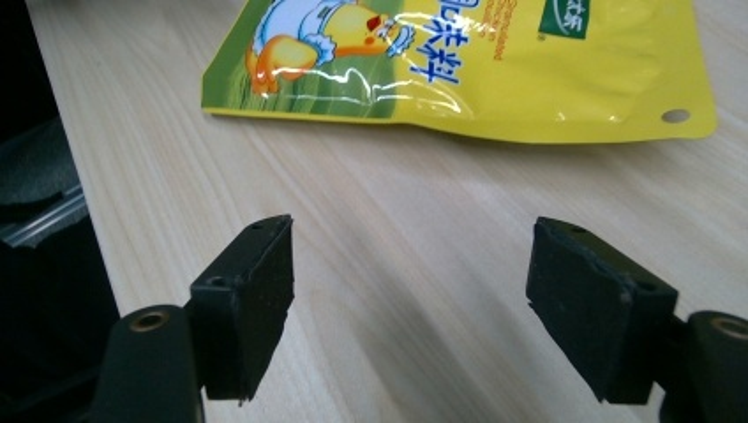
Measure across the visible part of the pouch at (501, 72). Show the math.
Physical size ≈ 21.1 cm
Edge pixels: (205, 72), (706, 72)
Size in pixels = 706 - 205 = 501 px
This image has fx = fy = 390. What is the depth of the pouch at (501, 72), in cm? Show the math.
Distance from the camera = focal length × physical size / size in pixels = 390 × 21.1 / 501 = 16.4 cm
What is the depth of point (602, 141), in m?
0.13
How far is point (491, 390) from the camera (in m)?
0.12
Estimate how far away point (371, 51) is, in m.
0.16
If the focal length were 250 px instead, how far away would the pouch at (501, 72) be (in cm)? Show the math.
Distance from the camera = focal length × physical size / size in pixels = 250 × 21.1 / 501 = 10.5 cm
